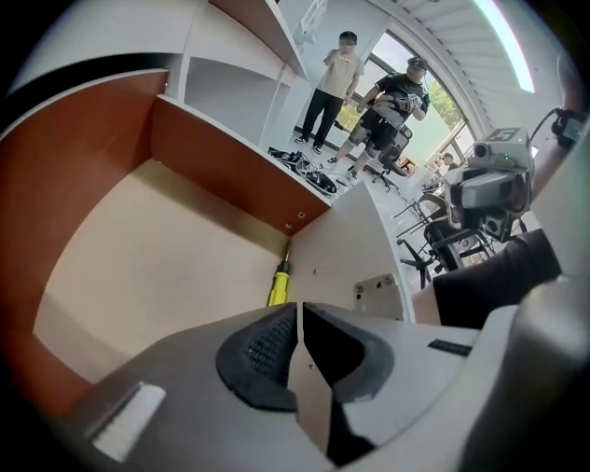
In the real scene, the spot at <206, 204> and the spot at <311, 135> are separated by 2.566 m, point to point.
The spot at <324, 258> has a depth from the camera of 0.160 m.
The real-world distance between the spot at <421, 282> and the spot at <273, 123> is approximately 2.122 m.
Looking through the camera, the spot at <273, 123> is about 0.749 m away.
A straight line from the spot at <407, 172> to the spot at <324, 258> would be 3.989 m long.
Between the spot at <206, 204> and the spot at <311, 135>, the object deeper in the scene is the spot at <311, 135>.
